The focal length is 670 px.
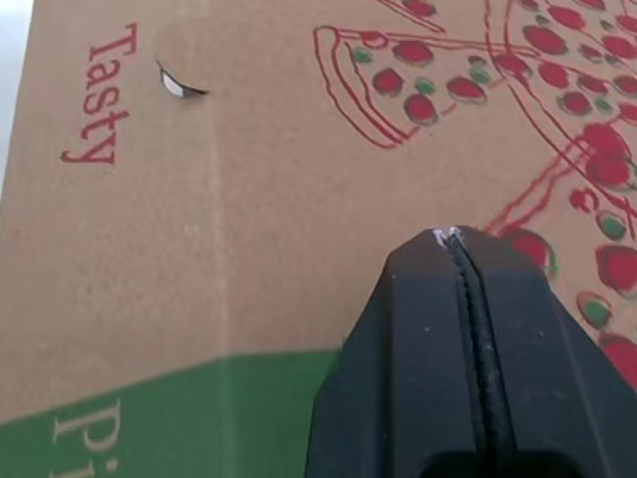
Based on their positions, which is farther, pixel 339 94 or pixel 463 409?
pixel 339 94

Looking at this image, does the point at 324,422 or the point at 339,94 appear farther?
the point at 339,94

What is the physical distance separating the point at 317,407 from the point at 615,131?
0.102m

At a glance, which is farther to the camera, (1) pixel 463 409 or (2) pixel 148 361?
(2) pixel 148 361

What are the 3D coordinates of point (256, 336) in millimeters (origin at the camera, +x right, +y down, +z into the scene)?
(-9, 14, 98)

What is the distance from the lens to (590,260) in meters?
0.115

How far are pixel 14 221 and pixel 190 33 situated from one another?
0.046 metres

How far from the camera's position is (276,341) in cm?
9.8

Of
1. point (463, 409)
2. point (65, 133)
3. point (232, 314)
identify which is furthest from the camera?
point (65, 133)

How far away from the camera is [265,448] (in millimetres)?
90

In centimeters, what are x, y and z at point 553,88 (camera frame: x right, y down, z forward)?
(5.2, -3.3, 14.1)

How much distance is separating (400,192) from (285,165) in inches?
0.81

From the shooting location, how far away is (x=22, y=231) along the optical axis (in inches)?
4.77

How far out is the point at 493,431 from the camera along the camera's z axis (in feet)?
0.198

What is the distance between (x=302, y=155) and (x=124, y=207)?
0.031m

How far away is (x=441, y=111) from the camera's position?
131 millimetres

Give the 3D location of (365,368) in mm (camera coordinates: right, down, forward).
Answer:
(5, 13, 70)

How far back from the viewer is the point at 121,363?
4.01 inches

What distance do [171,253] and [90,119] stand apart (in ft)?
0.126

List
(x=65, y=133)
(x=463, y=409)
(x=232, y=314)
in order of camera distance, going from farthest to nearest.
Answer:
(x=65, y=133) → (x=232, y=314) → (x=463, y=409)

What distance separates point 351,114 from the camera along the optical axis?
125mm

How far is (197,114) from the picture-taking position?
0.120 meters

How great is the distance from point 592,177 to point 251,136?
67 mm
